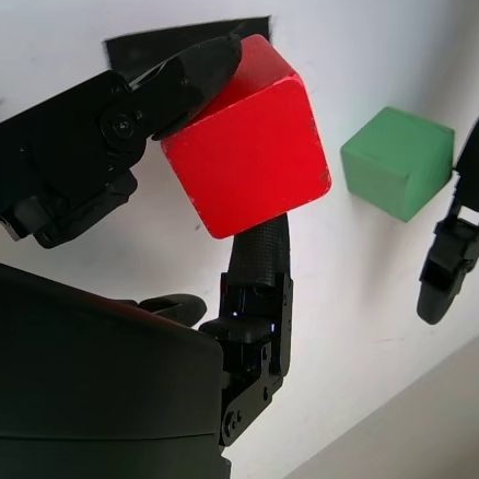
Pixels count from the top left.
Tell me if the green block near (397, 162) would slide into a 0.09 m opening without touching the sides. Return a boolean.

True

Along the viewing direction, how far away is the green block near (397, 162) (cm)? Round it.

About 25 cm from the camera.

